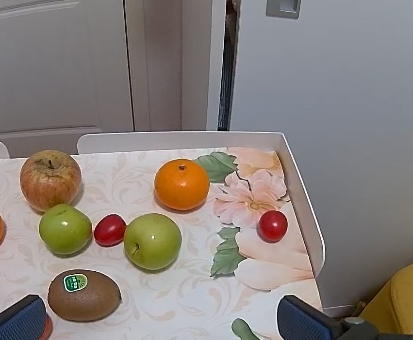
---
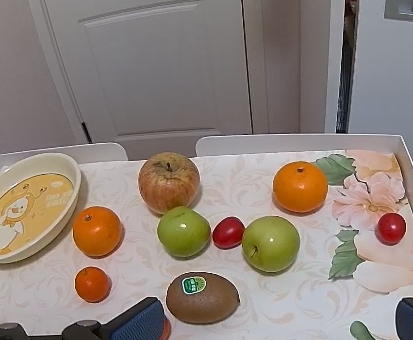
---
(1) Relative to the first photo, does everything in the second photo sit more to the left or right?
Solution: Right.
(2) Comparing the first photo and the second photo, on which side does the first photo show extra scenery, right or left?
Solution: Right.
